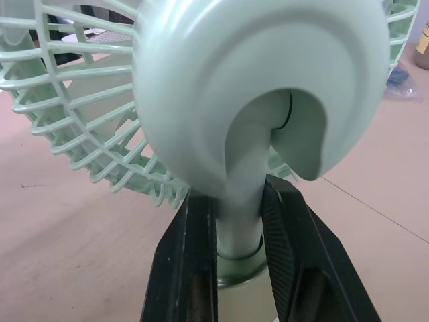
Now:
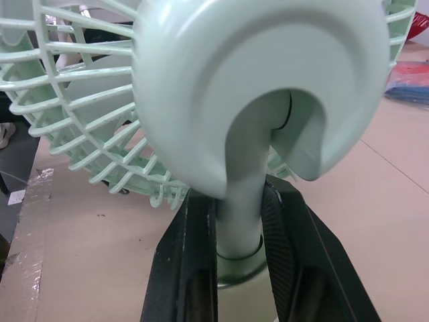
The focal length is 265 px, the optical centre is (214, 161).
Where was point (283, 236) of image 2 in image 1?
on the gripper
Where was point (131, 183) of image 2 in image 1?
on the gripper
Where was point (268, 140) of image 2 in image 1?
on the gripper
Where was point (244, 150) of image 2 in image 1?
moved
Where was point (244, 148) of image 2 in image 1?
moved
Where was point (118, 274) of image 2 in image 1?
out of view
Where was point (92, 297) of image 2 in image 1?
out of view
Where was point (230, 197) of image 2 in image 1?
moved
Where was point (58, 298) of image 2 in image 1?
out of view
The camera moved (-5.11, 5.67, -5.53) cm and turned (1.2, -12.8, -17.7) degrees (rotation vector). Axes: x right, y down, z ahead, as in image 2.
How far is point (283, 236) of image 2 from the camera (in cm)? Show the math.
Same point in image 1: it moves with the camera, so can't triangulate
Depth by eye ≈ 6.5 cm
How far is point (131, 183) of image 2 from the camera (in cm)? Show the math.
Same point in image 1: it moves with the camera, so can't triangulate
Depth by eye ≈ 8.7 cm
